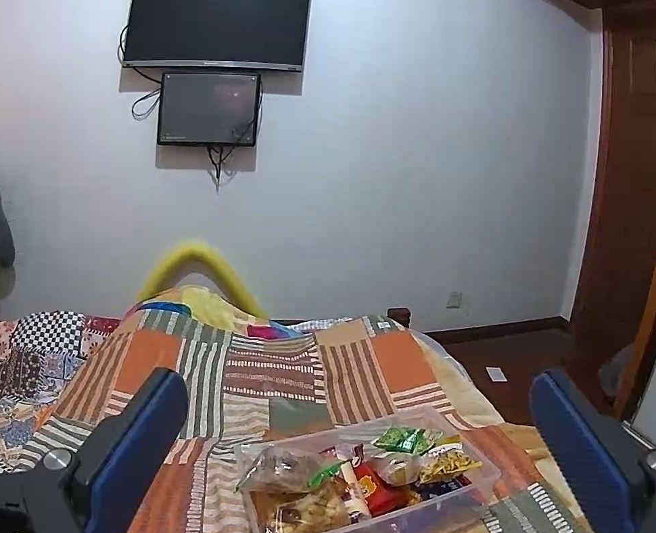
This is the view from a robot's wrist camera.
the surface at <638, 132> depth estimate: 64.0 inches
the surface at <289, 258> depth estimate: 70.0 inches
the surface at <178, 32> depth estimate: 52.5 inches
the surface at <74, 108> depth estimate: 53.9 inches
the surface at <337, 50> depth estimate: 61.7 inches
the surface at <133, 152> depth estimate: 58.6 inches
